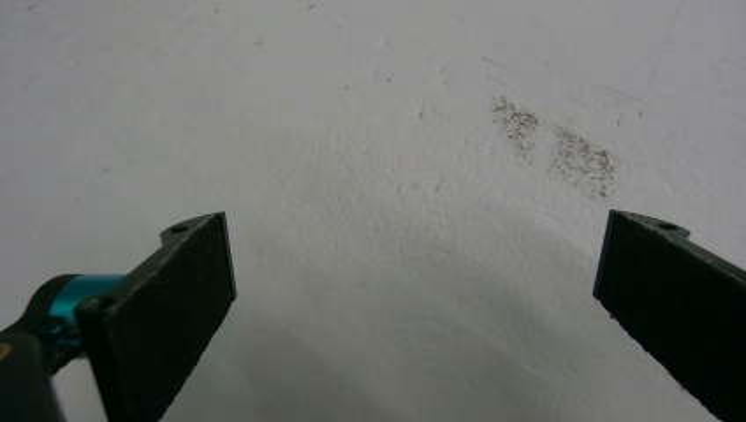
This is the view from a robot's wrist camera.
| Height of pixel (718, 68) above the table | 0 cm |
